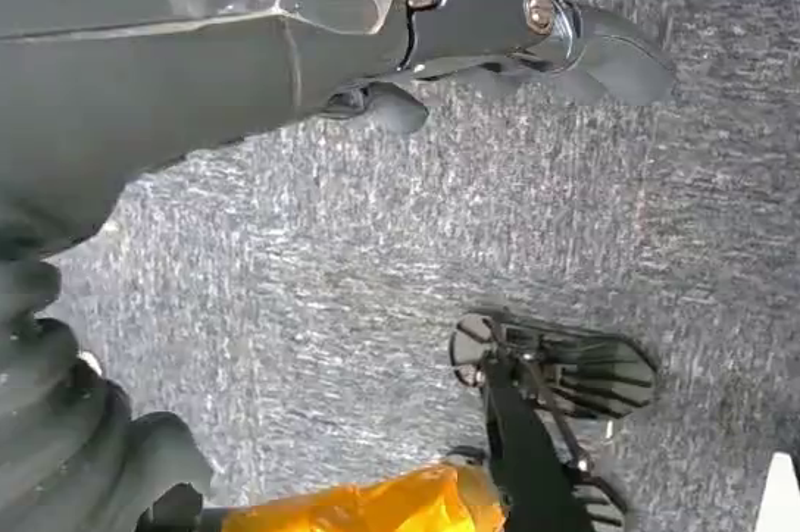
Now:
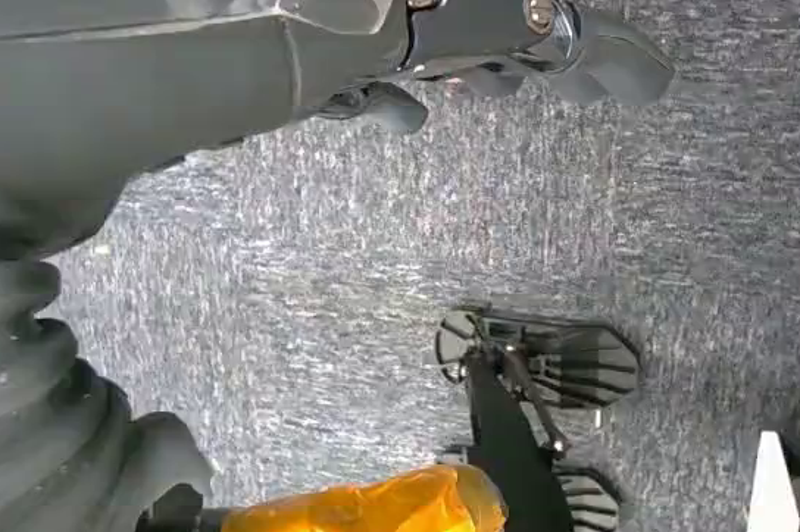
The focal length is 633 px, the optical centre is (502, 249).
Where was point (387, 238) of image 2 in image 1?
[406, 236]
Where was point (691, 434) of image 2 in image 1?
[703, 451]
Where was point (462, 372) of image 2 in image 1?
[477, 377]
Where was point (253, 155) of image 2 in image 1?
[272, 141]
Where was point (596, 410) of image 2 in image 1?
[608, 421]
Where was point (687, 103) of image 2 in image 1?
[724, 121]
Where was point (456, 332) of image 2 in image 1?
[471, 335]
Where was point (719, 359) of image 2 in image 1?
[738, 379]
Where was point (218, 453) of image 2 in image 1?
[219, 438]
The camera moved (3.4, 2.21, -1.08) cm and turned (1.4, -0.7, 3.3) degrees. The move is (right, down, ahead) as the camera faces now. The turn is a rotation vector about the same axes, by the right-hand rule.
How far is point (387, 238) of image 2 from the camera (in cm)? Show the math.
In image 1: (406, 236)
Lens distortion: small
Corrected for the turn = (406, 236) rotated by (-1.4, 0.7, -3.3) degrees = (414, 257)
Disparity in x = 414 - 387 = 27 px
Pixels from centre = 414 - 502 = -88 px
Depth = (focal length * move right - pixels from centre * move ahead) / disparity = (633 * 3.4 - (-88) * (-1.08)) / 27 = (2152.2 - 95.04) / 27 = 2057.16 / 27 = 76.2 cm
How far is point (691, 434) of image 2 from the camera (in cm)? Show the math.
In image 1: (703, 451)
Lens distortion: small
Corrected for the turn = (703, 451) rotated by (-1.4, 0.7, -3.3) degrees = (725, 457)
Disparity in x = 725 - 691 = 34 px
Pixels from centre = 725 - 502 = 223 px
Depth = (focal length * move right - pixels from centre * move ahead) / disparity = (633 * 3.4 - 223 * (-1.08)) / 34 = (2152.2 - (-240.84)) / 34 = 2393.04 / 34 = 70.4 cm
